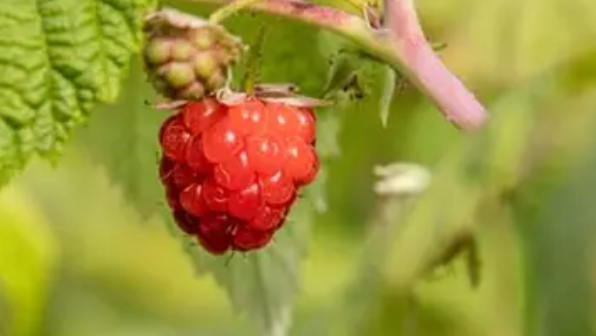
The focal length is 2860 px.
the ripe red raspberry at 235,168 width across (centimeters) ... 1.8
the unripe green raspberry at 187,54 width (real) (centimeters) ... 1.0
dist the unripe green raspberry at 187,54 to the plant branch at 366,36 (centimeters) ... 2.2
